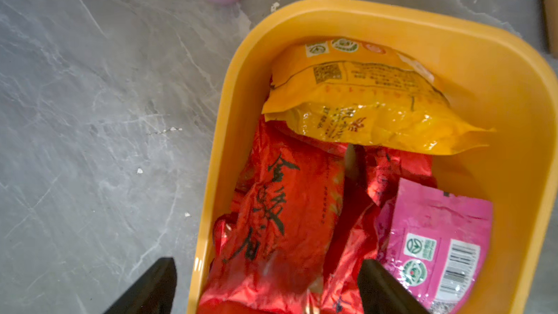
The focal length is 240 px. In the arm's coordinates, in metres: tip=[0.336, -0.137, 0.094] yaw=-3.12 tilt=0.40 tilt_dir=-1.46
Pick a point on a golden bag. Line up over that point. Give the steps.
Golden bag: at (361, 98)
Going straight down, the gripper lands at: (262, 265)
Gap right in the picture ≈ 0.045 m
Gap up in the picture ≈ 0.066 m
Picture right, in the arm's axes = (cos(yaw), sin(yaw)) = (cos(-3.12), sin(-3.12)) = (-1.000, -0.022)
Picture up, in the arm's axes = (-sin(yaw), cos(yaw)) = (0.022, -1.000)
Move = gap right × picture right + gap up × picture up = 0.045 × (-1.000, -0.022) + 0.066 × (0.022, -1.000) = (-0.044, -0.067) m
New position = tip + move = (0.336, -0.137) + (-0.044, -0.067) = (0.292, -0.204) m
Length of the move = √((-0.044)² + (-0.067)²) = 0.080 m
Lined up before the move (within 0.02 m)? 0.080 ≥ 0.02, so no
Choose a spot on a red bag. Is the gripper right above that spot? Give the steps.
Red bag: at (274, 227)
Going straight down, the gripper lands at: (262, 265)
Gap right in the picture ≈ 0.005 m
Gap up in the picture ≈ 0.013 m
Picture right, in the arm's axes = (cos(yaw), sin(yaw)) = (cos(-3.12), sin(-3.12)) = (-1.000, -0.022)
Picture up, in the arm's axes = (-sin(yaw), cos(yaw)) = (0.022, -1.000)
Move = gap right × picture right + gap up × picture up = 0.005 × (-1.000, -0.022) + 0.013 × (0.022, -1.000) = (-0.005, -0.013) m
New position = tip + move = (0.336, -0.137) + (-0.005, -0.013) = (0.331, -0.150) m
Length of the move = √((-0.005)² + (-0.013)²) = 0.014 m
Lined up (within 0.02 m)? 0.014 < 0.02, so yes
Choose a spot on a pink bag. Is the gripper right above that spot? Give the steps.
Pink bag: at (434, 244)
Going straight down, the gripper lands at: (262, 265)
Gap right in the picture ≈ 0.094 m
Gap up in the picture ≈ -0.008 m (measured parallel to the ground, though from here the point appears above the landing spot)
Picture right, in the arm's axes = (cos(yaw), sin(yaw)) = (cos(-3.12), sin(-3.12)) = (-1.000, -0.022)
Picture up, in the arm's axes = (-sin(yaw), cos(yaw)) = (0.022, -1.000)
Move = gap right × picture right + gap up × picture up = 0.094 × (-1.000, -0.022) + (-0.008) × (0.022, -1.000) = (-0.094, 0.006) m
New position = tip + move = (0.336, -0.137) + (-0.094, 0.006) = (0.242, -0.131) m
Length of the move = √((-0.094)² + 0.006²) = 0.094 m
Lined up (within 0.02 m)? 0.094 ≥ 0.02, so no
